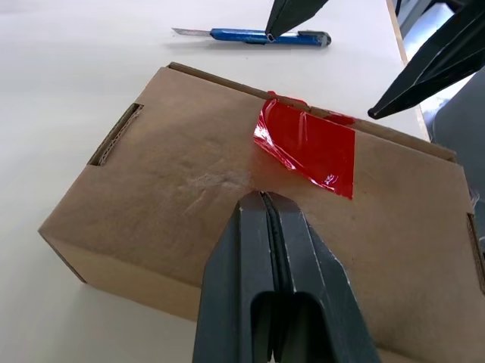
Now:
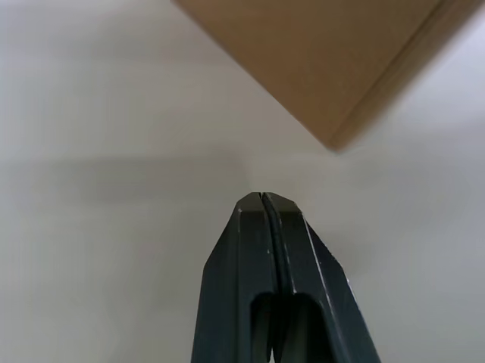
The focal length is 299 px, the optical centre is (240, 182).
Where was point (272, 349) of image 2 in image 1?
on the gripper
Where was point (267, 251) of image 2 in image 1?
on the gripper
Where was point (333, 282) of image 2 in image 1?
on the gripper
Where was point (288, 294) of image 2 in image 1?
on the gripper
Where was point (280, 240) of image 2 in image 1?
on the gripper
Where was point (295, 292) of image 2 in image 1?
on the gripper
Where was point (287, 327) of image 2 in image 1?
on the gripper
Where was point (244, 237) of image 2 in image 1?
on the gripper
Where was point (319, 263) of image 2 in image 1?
on the gripper
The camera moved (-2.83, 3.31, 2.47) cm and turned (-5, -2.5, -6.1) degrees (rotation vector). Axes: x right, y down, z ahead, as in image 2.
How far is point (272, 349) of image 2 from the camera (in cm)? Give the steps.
Same point in image 1: it moves with the camera, so can't triangulate
Depth ~ 6.3 cm
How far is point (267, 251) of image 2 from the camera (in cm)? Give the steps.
Same point in image 1: it moves with the camera, so can't triangulate
Depth ~ 6.3 cm
